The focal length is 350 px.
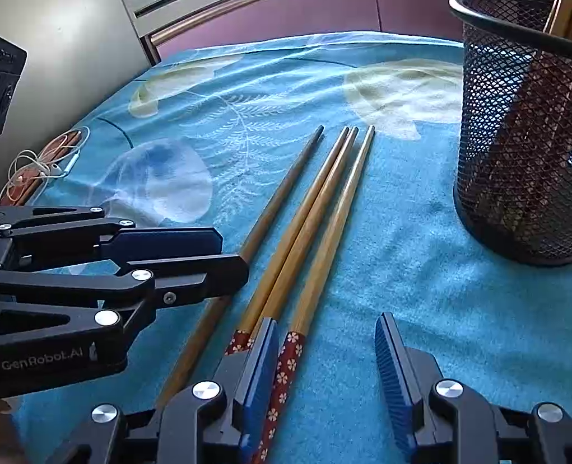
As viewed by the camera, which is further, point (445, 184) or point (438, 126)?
point (438, 126)

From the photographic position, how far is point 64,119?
44.2 centimetres

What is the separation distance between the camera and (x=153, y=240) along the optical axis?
0.506ft

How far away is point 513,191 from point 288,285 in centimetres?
10.2

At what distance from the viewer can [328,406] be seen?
0.112 m

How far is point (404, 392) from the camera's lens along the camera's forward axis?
0.077 meters

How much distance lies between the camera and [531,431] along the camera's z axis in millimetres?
56

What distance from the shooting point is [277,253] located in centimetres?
16.0

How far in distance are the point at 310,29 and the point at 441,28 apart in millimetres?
816

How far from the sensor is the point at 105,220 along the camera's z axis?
14.8cm

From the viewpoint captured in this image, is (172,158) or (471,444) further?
(172,158)

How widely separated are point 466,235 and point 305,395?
0.100 meters

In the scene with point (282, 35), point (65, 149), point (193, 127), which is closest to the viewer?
point (193, 127)

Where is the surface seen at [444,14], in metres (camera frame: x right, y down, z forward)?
(0.673, -0.983, 1.189)

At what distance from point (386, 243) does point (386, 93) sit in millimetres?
148

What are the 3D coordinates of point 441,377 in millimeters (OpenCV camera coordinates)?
(44, 42, 85)

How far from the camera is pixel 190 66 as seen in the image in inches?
16.62

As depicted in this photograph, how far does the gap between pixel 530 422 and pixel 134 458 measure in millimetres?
98

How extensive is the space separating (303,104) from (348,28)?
84.3 cm

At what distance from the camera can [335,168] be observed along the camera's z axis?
190 mm

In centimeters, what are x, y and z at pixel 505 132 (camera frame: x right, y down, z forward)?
(7.8, -3.7, 10.2)

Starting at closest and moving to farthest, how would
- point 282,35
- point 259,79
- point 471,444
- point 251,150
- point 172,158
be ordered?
point 471,444
point 251,150
point 172,158
point 259,79
point 282,35

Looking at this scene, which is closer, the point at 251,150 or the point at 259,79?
the point at 251,150
